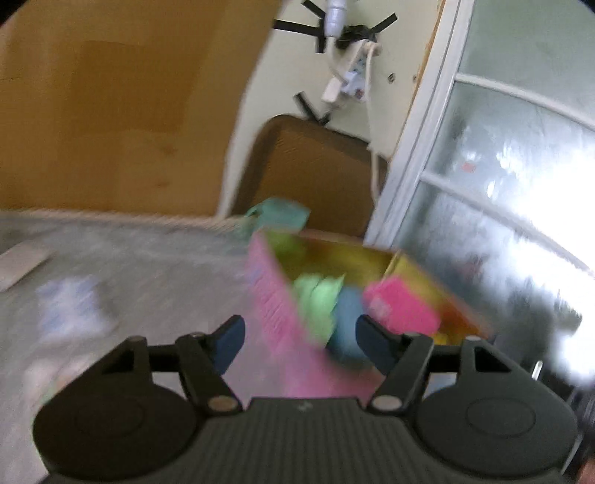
The range from the camera to the spot at (x=450, y=290) is 21 inches.
The range from the camera to the spot at (x=364, y=89) is 16 inches.
The range from the camera to the spot at (x=315, y=431) is 2 inches.
The range from the camera to the spot at (x=402, y=181) is 25 inches.
The range from the camera to the spot at (x=150, y=131) is 13 inches.
The range from the camera to the spot at (x=168, y=77) is 11 inches.
In this image, the depth of the spot at (x=104, y=144) is roughly 11 inches.
Measured in 3D, the distance from the spot at (x=104, y=144) to the spot at (x=450, y=290) is 27 inches.
